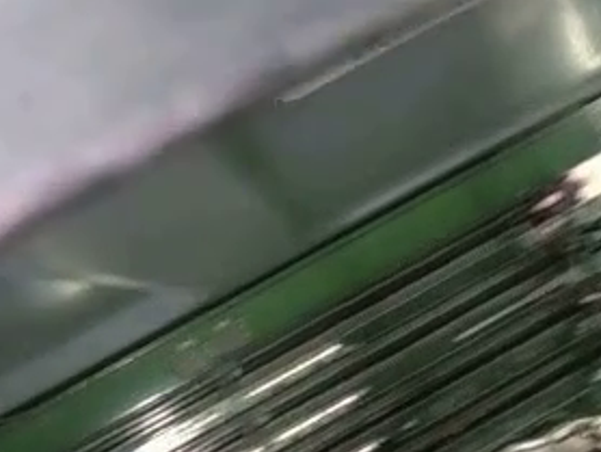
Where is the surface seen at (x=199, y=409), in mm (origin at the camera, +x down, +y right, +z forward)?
(36, -20, 171)

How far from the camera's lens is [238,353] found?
0.171 meters

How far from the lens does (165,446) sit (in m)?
0.171

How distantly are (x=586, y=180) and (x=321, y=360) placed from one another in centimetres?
6.2

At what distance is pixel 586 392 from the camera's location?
16.6cm

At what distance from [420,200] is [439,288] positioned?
18 millimetres

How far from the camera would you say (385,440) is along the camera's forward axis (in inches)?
6.58

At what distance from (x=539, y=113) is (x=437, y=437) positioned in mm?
67

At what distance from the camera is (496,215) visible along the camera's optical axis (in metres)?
0.169

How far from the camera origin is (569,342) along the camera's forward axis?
165mm

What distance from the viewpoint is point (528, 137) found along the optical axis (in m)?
0.169

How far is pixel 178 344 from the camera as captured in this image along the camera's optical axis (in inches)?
6.79

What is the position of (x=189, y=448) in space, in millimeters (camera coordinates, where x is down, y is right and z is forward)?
(44, -22, 170)

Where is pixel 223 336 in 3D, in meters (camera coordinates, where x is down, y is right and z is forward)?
(0.022, -0.015, 0.172)

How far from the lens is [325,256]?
0.172 metres

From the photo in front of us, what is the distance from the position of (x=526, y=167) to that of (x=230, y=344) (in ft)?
0.225
